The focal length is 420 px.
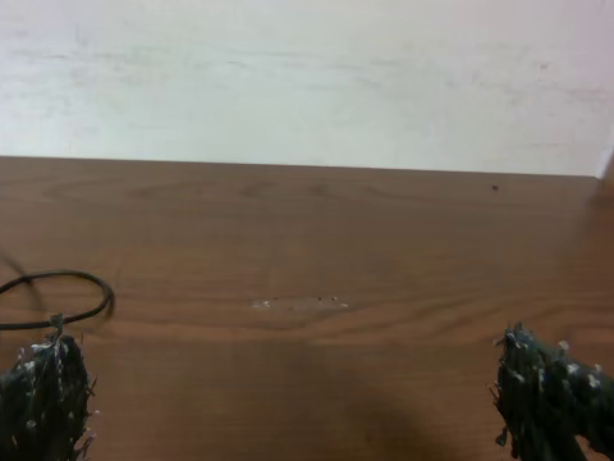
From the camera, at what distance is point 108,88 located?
529 mm

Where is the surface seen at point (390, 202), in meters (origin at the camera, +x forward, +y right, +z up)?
(0.538, 0.106, 0.035)

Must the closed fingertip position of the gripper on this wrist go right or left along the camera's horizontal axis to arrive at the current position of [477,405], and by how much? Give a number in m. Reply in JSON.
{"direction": "right", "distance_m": 0.123}

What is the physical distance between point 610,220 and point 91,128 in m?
0.697

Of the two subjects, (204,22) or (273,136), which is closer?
(204,22)

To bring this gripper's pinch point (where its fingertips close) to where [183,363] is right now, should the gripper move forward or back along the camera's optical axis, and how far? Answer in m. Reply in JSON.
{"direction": "forward", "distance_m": 0.202}

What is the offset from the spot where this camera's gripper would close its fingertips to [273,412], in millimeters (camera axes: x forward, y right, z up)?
(176, -17, -85)

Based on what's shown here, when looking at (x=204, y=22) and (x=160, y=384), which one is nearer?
(x=160, y=384)

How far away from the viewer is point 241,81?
21.43 inches

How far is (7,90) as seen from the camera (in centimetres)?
51.4

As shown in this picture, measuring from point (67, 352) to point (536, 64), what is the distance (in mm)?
660

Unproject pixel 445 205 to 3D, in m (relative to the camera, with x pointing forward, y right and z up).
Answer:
(0.544, 0.178, 0.032)

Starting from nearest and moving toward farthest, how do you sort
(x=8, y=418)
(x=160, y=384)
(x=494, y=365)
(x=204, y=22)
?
(x=8, y=418) → (x=160, y=384) → (x=494, y=365) → (x=204, y=22)

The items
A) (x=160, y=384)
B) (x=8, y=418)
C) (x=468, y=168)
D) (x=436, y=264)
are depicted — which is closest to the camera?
(x=8, y=418)

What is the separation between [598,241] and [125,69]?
2.016ft

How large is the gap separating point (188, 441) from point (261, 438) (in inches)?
1.75

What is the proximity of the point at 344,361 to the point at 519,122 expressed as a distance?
48.7cm

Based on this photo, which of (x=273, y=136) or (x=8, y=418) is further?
(x=273, y=136)

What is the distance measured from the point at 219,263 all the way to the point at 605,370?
0.331 meters

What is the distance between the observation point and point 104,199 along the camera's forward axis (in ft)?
1.592

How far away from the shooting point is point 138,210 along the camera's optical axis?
1.540 feet

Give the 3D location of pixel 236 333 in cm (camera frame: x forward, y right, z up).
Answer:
(32.5, -5.6, -8.1)

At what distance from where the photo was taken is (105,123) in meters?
0.551

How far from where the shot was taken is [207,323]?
33.2 cm

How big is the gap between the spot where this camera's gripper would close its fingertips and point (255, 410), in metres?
0.197

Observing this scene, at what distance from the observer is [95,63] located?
1.676 ft

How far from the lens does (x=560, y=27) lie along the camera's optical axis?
0.556 meters
